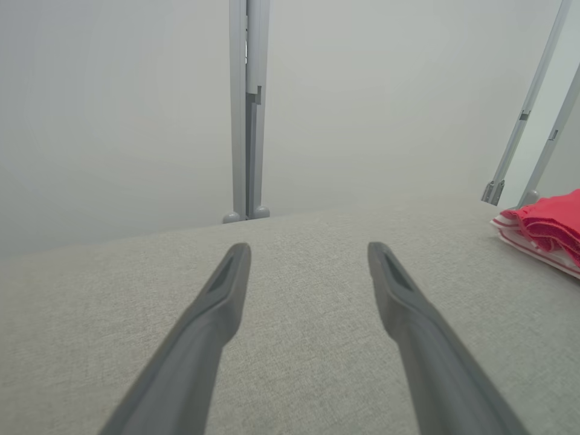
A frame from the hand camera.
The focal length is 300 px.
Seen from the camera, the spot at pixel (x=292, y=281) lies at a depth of 0.27 metres.
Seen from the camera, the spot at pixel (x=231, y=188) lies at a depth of 0.66 metres.
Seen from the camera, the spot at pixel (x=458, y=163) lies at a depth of 0.97 metres.
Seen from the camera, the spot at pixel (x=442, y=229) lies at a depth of 0.39 metres.
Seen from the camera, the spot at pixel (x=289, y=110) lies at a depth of 0.65 metres.
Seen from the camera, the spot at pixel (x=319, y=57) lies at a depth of 0.63 metres.
